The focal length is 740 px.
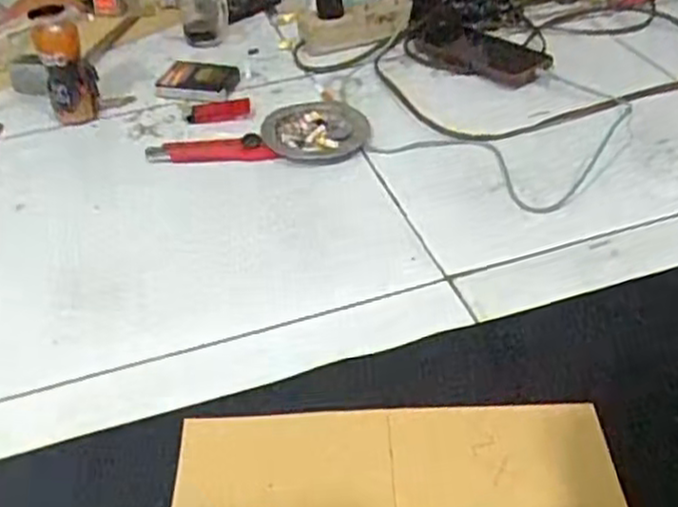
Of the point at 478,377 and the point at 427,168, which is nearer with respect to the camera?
the point at 478,377

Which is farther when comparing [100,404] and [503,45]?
[503,45]

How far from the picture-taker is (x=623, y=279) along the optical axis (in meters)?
0.640

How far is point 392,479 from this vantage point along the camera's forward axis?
499 mm

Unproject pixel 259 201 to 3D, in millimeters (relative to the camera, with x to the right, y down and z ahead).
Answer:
(-79, -51, 728)

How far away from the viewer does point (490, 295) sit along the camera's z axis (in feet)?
2.063

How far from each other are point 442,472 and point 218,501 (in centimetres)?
14.9

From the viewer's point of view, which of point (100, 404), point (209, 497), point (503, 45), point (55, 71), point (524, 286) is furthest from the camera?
point (503, 45)

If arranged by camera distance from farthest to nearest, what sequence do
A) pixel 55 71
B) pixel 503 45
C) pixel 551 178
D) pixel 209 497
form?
pixel 503 45, pixel 55 71, pixel 551 178, pixel 209 497

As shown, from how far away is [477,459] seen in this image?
1.674 feet

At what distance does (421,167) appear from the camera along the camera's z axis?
0.758 meters

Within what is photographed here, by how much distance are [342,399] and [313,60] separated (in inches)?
19.55

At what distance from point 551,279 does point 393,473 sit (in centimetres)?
23.7

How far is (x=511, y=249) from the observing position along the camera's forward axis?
672 mm

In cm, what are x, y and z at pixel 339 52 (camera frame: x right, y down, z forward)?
(0.1, -25.2, 92.5)

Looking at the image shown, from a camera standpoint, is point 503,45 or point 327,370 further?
point 503,45

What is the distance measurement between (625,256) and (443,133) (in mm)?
231

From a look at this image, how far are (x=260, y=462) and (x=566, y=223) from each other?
1.194ft

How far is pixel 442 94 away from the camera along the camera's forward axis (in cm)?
84.6

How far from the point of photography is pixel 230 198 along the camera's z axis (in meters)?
0.731

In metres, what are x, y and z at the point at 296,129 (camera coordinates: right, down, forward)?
(-0.047, -0.136, 0.809)

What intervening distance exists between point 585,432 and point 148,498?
30.1 centimetres

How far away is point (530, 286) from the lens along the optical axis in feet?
2.083
